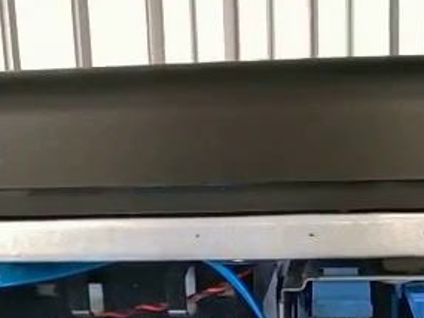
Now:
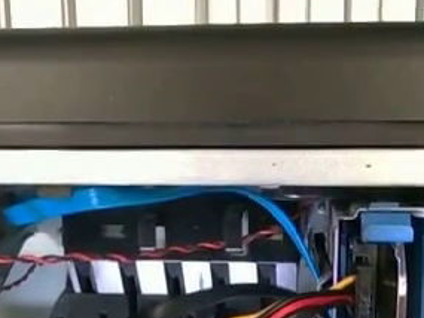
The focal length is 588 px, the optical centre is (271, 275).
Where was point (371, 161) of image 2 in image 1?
[315, 229]
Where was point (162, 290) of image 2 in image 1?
out of view
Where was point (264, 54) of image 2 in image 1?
[179, 103]
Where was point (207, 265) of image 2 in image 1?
out of view
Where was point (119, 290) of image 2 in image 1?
out of view
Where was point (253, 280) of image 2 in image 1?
out of view
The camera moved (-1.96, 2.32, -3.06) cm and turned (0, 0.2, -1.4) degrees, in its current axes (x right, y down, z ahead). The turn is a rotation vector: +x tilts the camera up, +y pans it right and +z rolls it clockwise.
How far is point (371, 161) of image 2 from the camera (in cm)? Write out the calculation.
In image 1: (315, 229)
Lens distortion: small
Without the rotation = (315, 229) rotated by (0, -0.2, 1.4) degrees = (314, 230)
Parallax in y = 230 - 161 = 69 px
Pixels from centre = 230 - 275 = -45 px
Depth = (focal length × move down - pixels from centre × move ahead) / parallax = (588 × 2.32 - (-45) × (-3.06)) / 69 = (1364.16 - 137.7) / 69 = 1226.46 / 69 = 17.8 cm
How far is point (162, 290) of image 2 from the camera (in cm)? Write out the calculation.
In image 1: out of view, so can't triangulate
Depth by eye ≈ 26.6 cm
